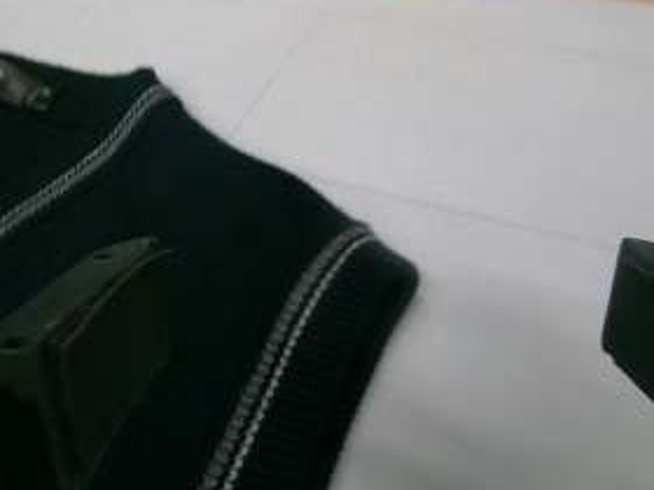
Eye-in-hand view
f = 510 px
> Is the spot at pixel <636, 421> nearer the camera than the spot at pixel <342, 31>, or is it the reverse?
the spot at pixel <636, 421>
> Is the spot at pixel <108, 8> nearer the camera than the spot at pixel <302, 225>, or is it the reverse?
the spot at pixel <302, 225>
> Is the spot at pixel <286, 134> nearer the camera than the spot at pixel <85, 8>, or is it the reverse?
the spot at pixel <286, 134>
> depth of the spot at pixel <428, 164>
approximately 18.4 cm
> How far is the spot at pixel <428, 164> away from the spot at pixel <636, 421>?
approximately 10.3 cm
